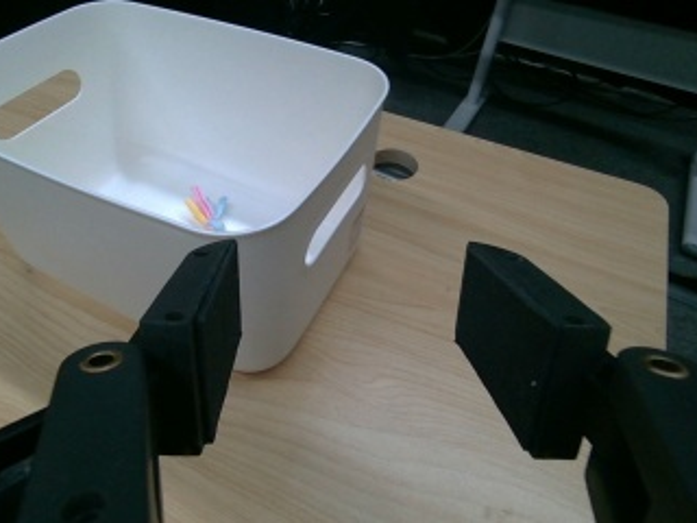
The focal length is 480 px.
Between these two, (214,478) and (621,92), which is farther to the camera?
(621,92)

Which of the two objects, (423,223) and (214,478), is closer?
(214,478)

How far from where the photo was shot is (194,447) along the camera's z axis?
75 millimetres

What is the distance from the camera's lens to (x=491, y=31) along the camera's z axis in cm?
148.3

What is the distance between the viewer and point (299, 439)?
0.959 ft

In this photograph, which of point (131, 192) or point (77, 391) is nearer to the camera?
point (77, 391)

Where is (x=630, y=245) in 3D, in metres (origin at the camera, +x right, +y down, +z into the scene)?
(0.240, -0.014, 0.424)

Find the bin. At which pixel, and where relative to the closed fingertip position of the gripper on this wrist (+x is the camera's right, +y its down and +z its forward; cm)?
(101, 234), offset (-13.0, -2.1, 12.7)

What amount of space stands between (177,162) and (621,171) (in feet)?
4.896

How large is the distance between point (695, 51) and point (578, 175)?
1245mm

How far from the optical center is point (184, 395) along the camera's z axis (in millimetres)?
72

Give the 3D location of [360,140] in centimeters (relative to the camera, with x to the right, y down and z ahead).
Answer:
(0.6, -6.7, 26.3)

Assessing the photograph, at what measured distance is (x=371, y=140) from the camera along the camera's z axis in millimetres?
286

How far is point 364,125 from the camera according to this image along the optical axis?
258 mm

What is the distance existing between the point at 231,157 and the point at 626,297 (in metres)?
0.342

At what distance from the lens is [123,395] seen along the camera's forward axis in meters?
0.058

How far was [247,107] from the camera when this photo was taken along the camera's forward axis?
371 mm

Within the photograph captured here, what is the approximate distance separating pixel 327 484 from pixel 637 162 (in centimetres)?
164.3
